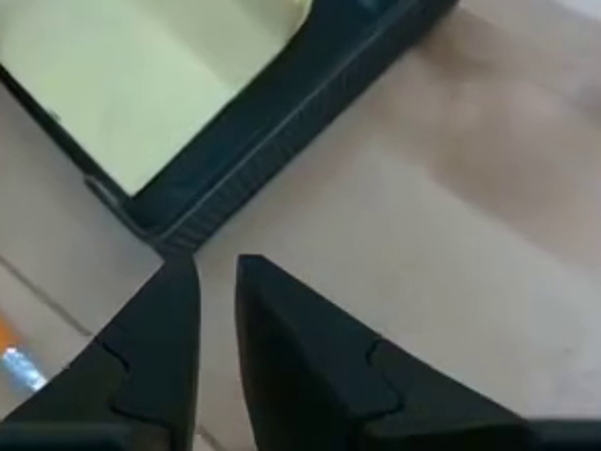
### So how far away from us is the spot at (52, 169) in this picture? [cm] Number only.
17.7

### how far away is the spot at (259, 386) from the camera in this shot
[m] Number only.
0.091

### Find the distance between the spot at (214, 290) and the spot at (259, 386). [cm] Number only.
8.4

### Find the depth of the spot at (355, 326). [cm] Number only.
8.2

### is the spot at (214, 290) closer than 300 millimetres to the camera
Yes

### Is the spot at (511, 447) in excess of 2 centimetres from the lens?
Yes

